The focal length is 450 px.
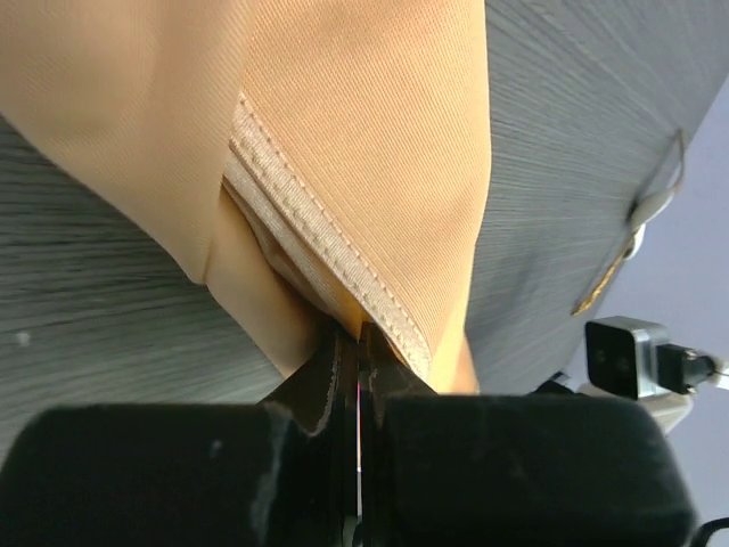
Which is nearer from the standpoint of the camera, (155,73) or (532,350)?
(155,73)

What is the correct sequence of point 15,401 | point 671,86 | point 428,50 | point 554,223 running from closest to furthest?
point 15,401
point 428,50
point 554,223
point 671,86

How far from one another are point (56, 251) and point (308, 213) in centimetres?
5.3

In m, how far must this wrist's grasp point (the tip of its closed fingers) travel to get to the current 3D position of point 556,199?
0.182

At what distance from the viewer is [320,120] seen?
112 mm

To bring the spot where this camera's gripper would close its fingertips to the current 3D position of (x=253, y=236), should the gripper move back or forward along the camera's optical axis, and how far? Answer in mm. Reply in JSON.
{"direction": "back", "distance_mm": 31}

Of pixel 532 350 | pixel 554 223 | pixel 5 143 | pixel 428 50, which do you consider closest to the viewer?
pixel 5 143

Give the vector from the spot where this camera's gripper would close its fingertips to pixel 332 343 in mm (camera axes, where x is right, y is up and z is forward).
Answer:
(-5, 1, -32)

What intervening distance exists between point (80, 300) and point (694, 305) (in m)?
0.627

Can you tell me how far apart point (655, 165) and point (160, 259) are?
1.503 feet

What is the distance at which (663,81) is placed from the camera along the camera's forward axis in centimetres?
31.2

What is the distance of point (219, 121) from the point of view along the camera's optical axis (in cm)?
9.5

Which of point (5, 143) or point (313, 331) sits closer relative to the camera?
point (5, 143)

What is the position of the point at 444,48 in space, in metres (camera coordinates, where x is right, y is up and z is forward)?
(0.023, 0.065, 0.128)

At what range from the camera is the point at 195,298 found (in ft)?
0.377

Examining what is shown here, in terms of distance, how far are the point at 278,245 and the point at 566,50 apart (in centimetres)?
16.2

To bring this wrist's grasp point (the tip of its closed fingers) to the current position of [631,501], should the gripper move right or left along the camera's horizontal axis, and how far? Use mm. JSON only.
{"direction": "right", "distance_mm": 21}

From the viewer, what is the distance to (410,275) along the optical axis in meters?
0.139

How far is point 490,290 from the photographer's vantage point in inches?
10.29

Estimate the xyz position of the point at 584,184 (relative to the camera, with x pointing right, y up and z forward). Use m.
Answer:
(0.145, 0.061, 0.294)

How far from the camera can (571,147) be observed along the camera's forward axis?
0.815 ft

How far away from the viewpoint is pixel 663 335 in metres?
0.233

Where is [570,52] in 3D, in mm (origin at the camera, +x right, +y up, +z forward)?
(91, 99, 197)

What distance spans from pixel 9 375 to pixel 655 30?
33.6 cm

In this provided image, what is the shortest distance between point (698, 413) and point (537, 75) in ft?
1.810

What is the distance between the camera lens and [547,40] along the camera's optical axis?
0.587ft
